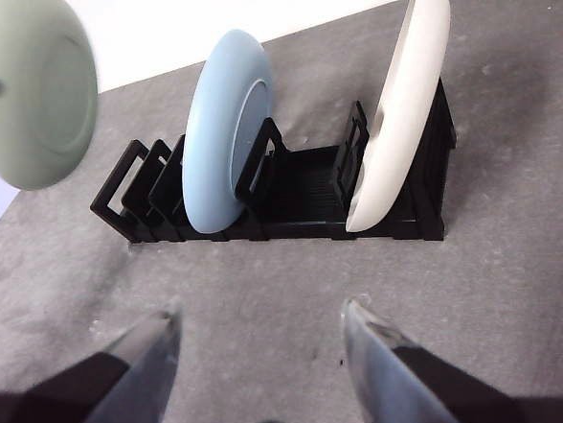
If the end effector should aim straight at the light blue plate located at column 232, row 98, what in-plane move is needed, in inches? Count right and down as positive.
(-1.0, -1.7)
How much farther forward along the tool axis is the light blue plate located at column 232, row 98 than the fingertips, in inches?
10.0
